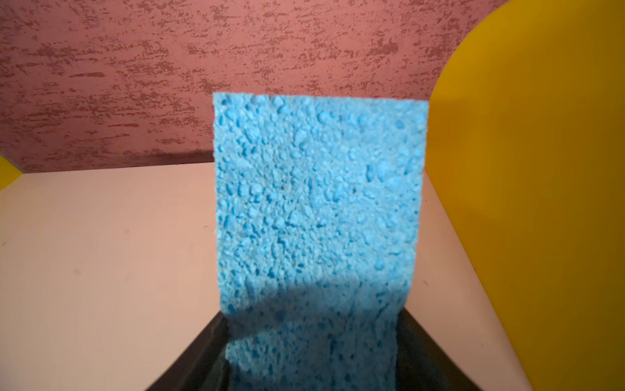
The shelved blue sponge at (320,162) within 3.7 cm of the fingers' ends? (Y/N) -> N
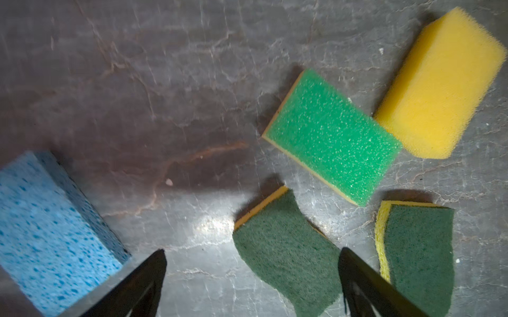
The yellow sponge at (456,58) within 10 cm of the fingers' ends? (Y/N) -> N
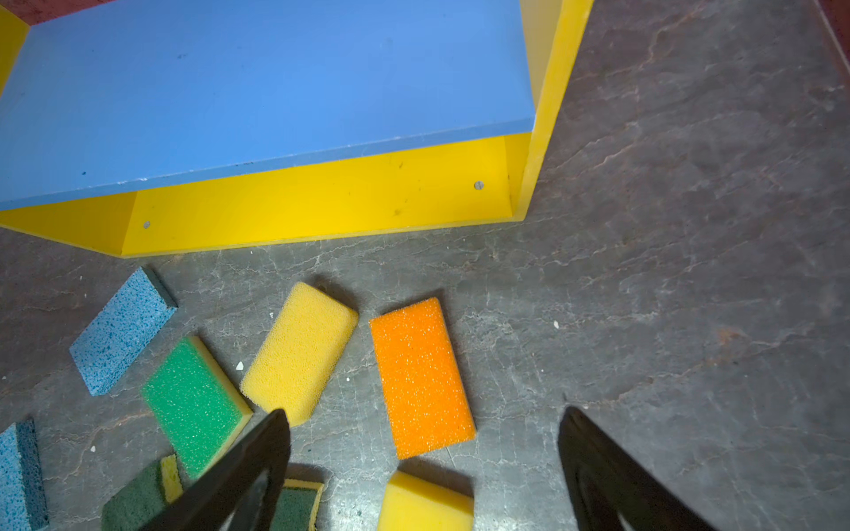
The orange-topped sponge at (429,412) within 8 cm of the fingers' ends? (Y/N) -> N
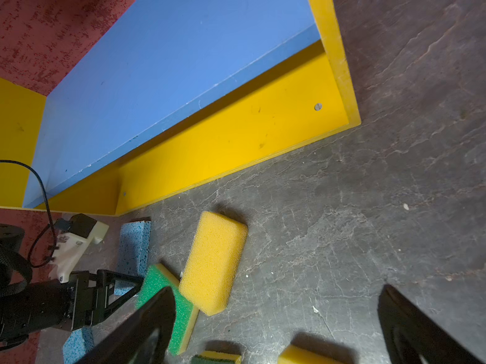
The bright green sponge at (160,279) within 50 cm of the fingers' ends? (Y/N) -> Y
